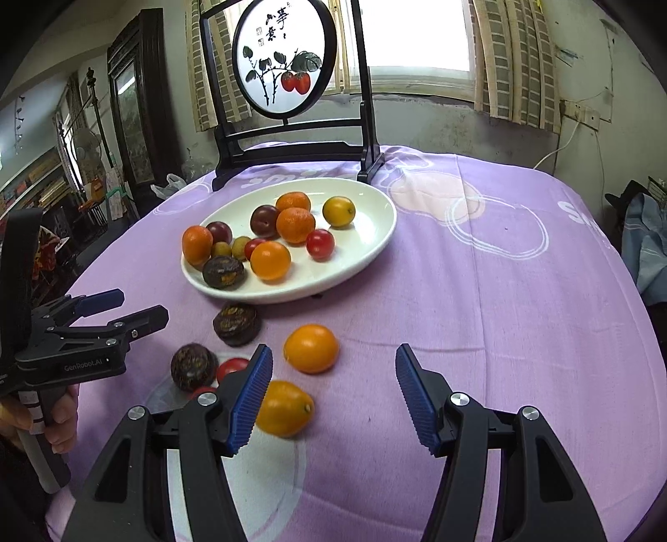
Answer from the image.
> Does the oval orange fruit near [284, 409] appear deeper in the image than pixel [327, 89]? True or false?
False
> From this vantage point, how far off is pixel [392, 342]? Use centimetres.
19.2 cm
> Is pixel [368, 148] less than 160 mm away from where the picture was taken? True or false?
False
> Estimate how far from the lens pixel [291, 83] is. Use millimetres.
359 mm
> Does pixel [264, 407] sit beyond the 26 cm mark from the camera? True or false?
False
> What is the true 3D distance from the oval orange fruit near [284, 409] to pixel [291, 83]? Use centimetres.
49.5 cm
